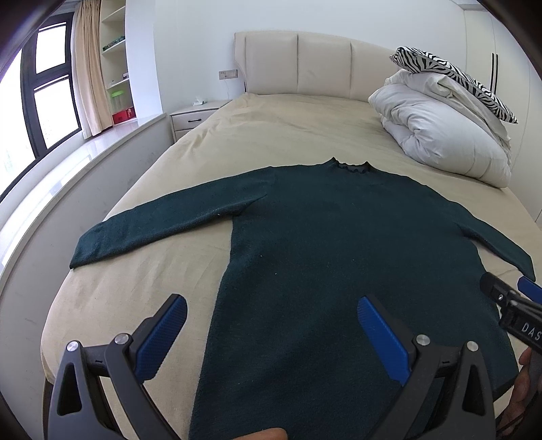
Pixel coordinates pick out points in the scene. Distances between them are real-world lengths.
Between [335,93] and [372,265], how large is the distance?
5.636 ft

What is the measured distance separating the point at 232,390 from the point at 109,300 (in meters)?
0.207

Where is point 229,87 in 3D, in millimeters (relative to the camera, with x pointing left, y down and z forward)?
(396, -1394, 1579)

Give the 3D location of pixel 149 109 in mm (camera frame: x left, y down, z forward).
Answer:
(1117, -1152, 1412)

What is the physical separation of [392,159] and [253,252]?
555 mm

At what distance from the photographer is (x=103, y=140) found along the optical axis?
1.086 metres

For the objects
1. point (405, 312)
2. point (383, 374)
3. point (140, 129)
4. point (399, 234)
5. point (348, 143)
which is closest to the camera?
point (383, 374)

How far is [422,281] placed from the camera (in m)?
0.220

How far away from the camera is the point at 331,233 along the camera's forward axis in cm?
29.7

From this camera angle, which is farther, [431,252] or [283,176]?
[283,176]

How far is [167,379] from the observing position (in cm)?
15.6

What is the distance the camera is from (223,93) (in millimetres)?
1623

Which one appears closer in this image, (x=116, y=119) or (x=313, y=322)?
(x=313, y=322)

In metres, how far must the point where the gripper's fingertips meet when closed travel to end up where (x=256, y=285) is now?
0.109

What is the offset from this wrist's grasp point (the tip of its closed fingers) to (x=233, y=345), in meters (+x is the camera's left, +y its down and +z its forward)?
(0.037, 0.077, 0.054)

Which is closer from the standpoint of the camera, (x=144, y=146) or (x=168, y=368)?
(x=168, y=368)

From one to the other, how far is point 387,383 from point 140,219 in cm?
42.8

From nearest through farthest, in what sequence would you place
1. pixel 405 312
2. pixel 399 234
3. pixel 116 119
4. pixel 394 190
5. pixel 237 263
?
pixel 405 312
pixel 237 263
pixel 399 234
pixel 394 190
pixel 116 119

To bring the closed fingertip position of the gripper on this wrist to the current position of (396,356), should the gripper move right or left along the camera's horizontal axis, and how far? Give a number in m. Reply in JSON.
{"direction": "right", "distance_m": 0.053}

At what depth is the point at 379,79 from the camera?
1212 mm

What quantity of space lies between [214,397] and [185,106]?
7.232ft

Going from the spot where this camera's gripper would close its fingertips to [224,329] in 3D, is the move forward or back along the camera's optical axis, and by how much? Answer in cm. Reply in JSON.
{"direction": "forward", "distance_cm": 6.6}

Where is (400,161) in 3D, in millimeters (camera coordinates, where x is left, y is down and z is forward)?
(-414, -234, 542)

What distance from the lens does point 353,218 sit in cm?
32.5

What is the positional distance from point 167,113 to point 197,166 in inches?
60.60

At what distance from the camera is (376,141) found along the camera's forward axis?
26.08 inches

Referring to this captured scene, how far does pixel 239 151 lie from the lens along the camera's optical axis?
1.735ft
